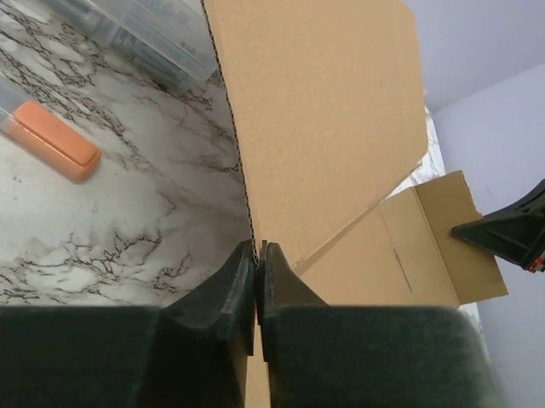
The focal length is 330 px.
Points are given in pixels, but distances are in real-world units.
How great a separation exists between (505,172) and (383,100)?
0.610 metres

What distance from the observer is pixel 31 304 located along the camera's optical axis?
170mm

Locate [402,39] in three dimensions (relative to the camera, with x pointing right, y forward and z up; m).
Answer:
(0.128, 0.333, 0.170)

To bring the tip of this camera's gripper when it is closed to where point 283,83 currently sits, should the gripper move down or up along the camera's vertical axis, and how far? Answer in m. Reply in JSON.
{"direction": "up", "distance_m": 0.086}

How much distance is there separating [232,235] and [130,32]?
16.0 cm

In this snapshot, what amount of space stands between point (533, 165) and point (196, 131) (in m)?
0.754

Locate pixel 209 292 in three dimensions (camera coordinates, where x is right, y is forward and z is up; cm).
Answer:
(-1.8, 8.8, -2.2)

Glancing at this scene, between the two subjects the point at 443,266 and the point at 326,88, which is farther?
the point at 443,266

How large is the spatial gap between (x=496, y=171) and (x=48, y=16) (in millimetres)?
846

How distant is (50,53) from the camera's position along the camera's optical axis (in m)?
0.208

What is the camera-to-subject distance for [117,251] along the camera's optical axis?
204 mm

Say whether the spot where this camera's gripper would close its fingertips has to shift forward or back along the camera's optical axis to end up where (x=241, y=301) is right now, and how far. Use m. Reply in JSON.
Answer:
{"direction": "back", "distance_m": 0.060}

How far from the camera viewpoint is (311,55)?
203 millimetres

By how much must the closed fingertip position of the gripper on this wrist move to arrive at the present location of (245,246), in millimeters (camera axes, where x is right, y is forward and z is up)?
(-5, -12, 3)

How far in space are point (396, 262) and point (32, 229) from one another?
37.5 centimetres

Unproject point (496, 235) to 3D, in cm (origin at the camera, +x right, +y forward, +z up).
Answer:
(26.4, 39.6, -3.2)

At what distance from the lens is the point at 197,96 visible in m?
0.288

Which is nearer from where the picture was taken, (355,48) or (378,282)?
(355,48)

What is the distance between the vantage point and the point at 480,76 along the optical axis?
770mm

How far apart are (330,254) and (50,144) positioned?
0.246 meters

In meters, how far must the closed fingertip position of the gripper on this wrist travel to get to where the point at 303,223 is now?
0.052

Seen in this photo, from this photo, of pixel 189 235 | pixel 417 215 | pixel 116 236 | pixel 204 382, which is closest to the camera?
pixel 204 382

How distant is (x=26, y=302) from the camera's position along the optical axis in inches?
6.49

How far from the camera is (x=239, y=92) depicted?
0.153 meters

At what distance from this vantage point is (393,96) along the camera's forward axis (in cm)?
31.7

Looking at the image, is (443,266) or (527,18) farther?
(527,18)

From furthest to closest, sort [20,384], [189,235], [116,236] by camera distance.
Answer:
[189,235] > [116,236] > [20,384]
